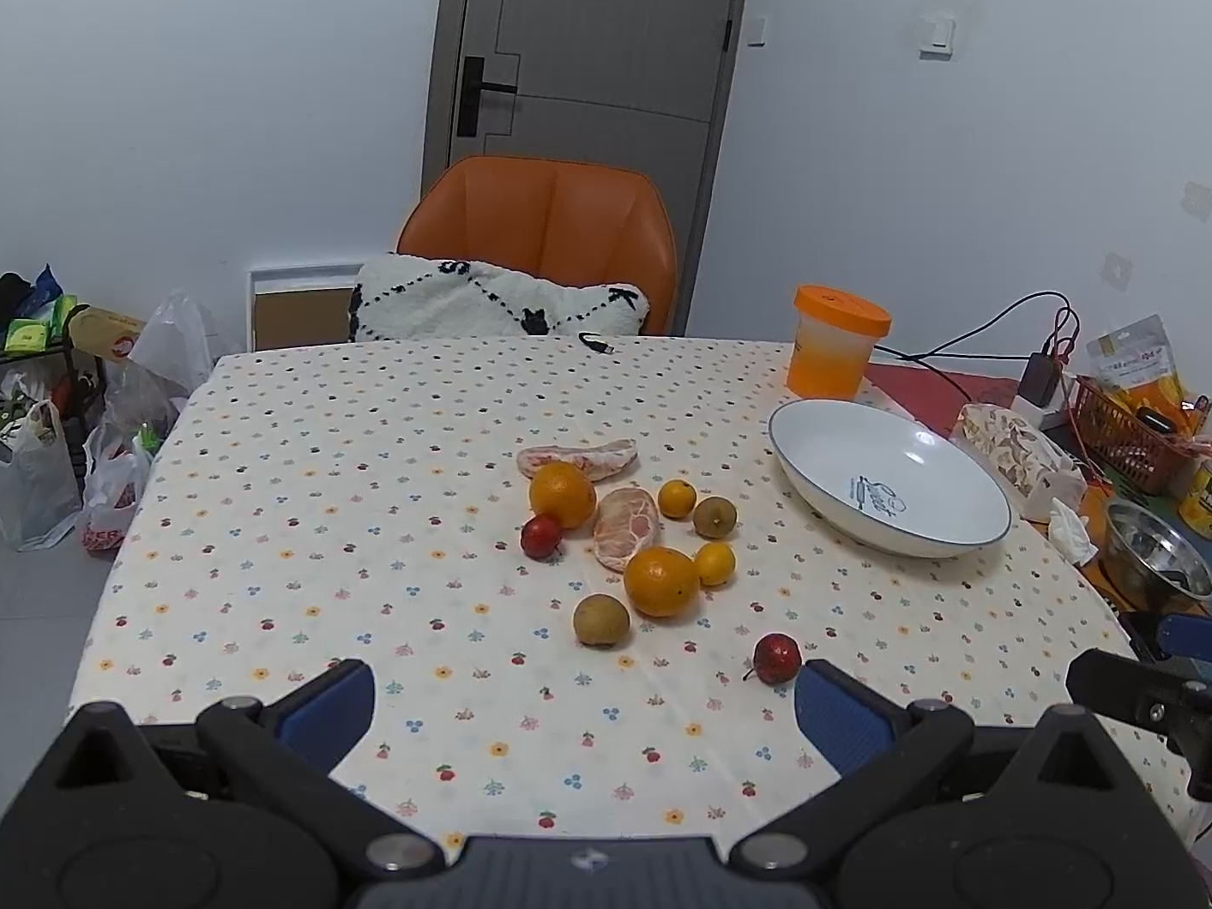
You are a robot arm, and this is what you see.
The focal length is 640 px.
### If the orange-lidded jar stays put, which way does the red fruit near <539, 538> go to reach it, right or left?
right

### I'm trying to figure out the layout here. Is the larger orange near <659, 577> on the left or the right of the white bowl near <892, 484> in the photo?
left

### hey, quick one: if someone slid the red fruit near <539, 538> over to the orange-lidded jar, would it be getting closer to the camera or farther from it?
farther

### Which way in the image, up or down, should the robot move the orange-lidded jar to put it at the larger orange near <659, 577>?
down

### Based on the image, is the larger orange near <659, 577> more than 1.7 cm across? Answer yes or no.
yes

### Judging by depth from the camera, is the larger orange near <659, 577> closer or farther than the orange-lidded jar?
closer

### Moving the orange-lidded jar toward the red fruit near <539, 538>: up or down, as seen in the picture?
down

